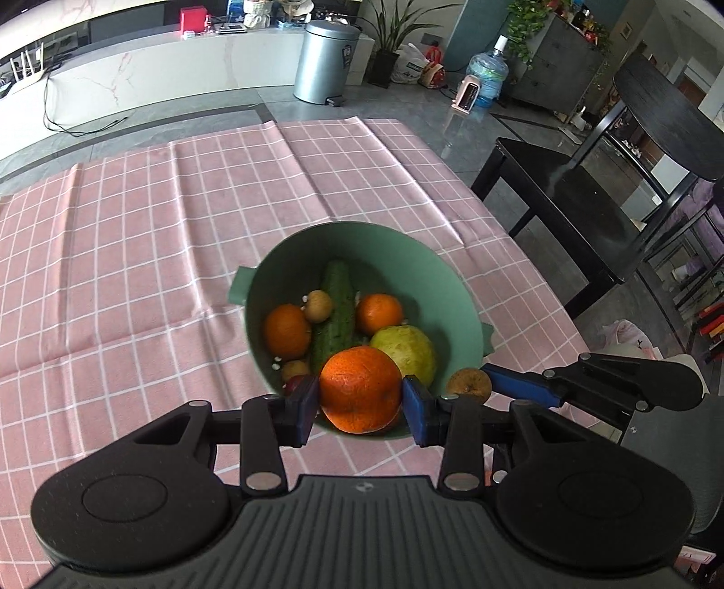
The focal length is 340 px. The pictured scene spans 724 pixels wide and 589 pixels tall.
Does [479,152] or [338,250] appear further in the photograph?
[479,152]

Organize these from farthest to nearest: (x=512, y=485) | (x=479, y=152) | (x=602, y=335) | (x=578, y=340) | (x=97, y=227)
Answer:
1. (x=479, y=152)
2. (x=602, y=335)
3. (x=578, y=340)
4. (x=97, y=227)
5. (x=512, y=485)

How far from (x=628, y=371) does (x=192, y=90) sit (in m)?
1.764

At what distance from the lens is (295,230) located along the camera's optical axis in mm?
391

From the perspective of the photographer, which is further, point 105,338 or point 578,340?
point 578,340

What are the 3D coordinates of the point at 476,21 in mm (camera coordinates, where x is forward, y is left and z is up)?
(1702, -813, 2029)

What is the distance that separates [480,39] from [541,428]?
9.271 ft

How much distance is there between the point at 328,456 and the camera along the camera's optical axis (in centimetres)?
26.6

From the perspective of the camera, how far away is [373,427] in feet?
0.457

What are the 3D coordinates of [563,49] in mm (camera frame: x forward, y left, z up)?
(1765, -1605, 2033)

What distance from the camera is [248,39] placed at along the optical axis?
1.127 metres

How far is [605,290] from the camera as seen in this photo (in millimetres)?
540

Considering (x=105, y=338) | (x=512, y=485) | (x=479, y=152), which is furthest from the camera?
(x=479, y=152)

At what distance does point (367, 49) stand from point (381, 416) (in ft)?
6.312

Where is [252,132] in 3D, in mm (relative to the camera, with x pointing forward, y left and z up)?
(483, 183, 279)

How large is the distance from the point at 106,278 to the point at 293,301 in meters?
0.218

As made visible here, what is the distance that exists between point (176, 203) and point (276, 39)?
1394mm

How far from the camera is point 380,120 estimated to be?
605 millimetres

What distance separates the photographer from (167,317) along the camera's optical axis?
0.290 metres

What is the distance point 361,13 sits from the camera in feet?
4.613

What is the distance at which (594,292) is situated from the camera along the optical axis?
56.7cm

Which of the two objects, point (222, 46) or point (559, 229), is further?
point (222, 46)

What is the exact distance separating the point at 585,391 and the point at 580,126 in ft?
13.034
